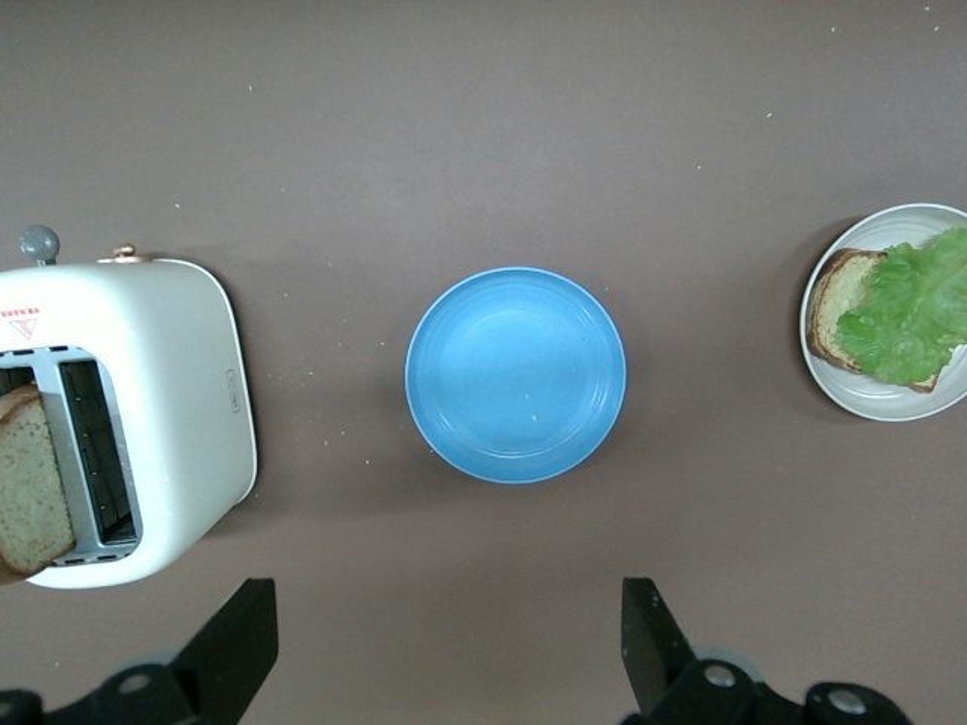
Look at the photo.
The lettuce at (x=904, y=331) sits 51.6 cm from the camera.
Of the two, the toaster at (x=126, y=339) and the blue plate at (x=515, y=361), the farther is the blue plate.
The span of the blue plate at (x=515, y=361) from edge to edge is 19.7 cm.
